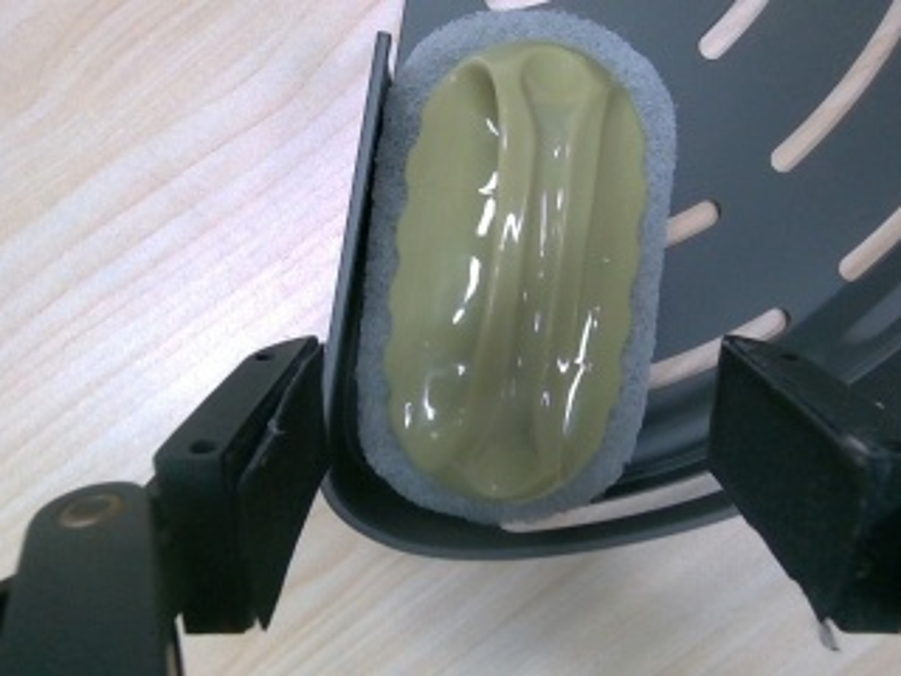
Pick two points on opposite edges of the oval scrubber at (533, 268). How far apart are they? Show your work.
Real span ≈ 7.8 cm
Opposite edges: (369, 249), (657, 284)
Span in pixels = √((657 - 369)² + (284 - 249)²) = 290 px
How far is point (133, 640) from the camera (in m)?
0.050
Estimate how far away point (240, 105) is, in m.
0.179
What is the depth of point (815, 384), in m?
0.084
